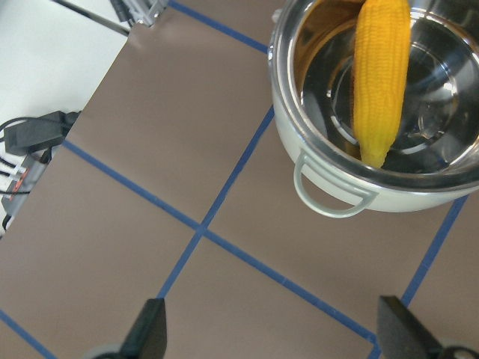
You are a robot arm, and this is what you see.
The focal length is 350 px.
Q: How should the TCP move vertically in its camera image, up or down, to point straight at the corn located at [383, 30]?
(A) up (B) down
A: A
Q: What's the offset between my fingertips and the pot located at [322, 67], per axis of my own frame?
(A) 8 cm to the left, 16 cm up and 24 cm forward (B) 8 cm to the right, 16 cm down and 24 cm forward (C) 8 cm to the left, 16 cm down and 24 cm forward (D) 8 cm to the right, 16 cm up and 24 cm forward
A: D
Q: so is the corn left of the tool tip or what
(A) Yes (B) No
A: B
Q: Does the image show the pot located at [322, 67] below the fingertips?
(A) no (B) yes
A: A
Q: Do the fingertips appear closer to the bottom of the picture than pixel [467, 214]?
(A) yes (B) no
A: A
